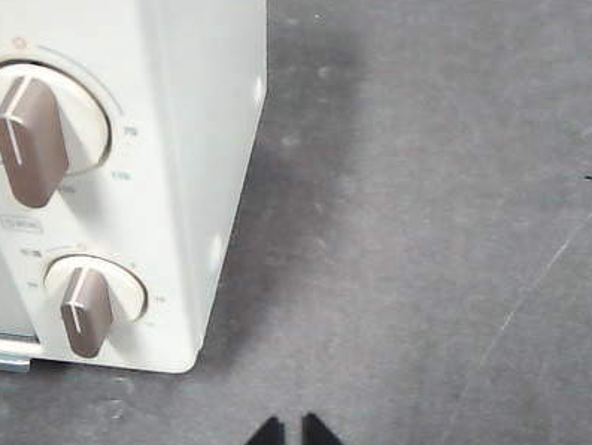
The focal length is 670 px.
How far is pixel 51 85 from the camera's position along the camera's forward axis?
17.9cm

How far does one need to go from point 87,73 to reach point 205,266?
10.8cm

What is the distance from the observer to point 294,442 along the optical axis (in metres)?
0.285

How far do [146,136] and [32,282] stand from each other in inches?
3.47

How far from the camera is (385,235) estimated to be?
37.7 centimetres

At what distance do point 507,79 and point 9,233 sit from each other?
0.378 metres

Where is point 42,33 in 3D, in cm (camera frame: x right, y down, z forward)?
(-6.3, -4.6, 17.0)

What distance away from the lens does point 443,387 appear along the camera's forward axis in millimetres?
307

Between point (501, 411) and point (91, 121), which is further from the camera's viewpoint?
point (501, 411)

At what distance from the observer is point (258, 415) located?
0.293m

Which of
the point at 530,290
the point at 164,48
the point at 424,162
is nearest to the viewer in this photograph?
the point at 164,48

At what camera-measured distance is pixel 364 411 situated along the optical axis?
297 mm

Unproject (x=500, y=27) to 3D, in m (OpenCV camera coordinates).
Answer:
(0.160, -0.151, 0.543)

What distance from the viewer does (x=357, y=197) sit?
398mm

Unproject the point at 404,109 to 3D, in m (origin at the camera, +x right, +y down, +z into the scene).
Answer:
(0.073, -0.076, 0.462)

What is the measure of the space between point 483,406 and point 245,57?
19.2 cm

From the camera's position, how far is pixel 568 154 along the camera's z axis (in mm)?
433

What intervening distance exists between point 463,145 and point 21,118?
319 mm

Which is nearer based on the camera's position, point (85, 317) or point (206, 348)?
point (85, 317)

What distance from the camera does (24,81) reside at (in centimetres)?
17.6

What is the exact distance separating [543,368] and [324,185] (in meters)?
0.161

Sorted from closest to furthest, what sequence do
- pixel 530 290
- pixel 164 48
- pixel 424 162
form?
pixel 164 48 < pixel 530 290 < pixel 424 162

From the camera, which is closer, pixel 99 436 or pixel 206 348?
pixel 99 436
